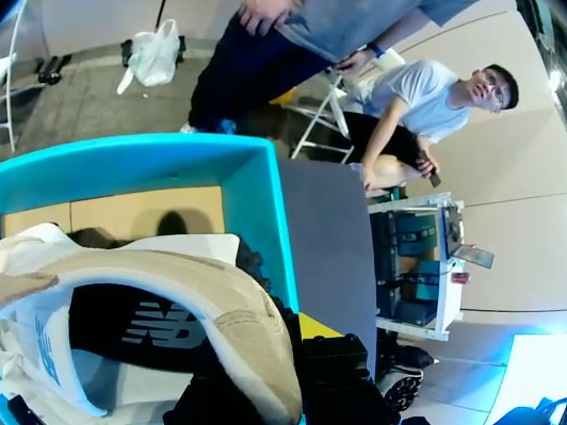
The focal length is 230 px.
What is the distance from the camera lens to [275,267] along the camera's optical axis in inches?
7.44

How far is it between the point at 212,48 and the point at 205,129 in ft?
2.338

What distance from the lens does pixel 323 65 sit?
56.4 centimetres

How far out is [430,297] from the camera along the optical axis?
0.998 meters

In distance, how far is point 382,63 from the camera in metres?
0.919

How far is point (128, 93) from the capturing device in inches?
34.52

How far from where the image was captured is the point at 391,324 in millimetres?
1143

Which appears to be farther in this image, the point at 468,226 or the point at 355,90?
the point at 468,226

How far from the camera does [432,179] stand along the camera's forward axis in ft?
2.594

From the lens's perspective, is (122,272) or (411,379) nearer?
(122,272)

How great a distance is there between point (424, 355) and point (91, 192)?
5.625 feet

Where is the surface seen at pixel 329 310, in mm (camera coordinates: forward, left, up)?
(379, -86, -179)

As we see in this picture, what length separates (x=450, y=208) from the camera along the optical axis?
95.6cm

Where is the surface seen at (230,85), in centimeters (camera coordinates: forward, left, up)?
(61.6, 16.4, 40.4)

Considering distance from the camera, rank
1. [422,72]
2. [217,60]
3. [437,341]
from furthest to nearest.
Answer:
[437,341], [422,72], [217,60]

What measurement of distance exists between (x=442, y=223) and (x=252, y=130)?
3.798 feet

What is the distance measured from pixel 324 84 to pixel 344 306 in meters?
1.898

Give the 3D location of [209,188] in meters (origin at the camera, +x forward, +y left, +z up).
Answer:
(0.288, 0.099, 0.034)

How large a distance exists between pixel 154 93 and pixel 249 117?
593 millimetres

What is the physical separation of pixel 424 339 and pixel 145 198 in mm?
1882

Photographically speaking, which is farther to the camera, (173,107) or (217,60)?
(173,107)

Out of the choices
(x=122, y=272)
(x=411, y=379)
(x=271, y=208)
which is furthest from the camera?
(x=411, y=379)

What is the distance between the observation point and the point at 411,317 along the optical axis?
1.056 m
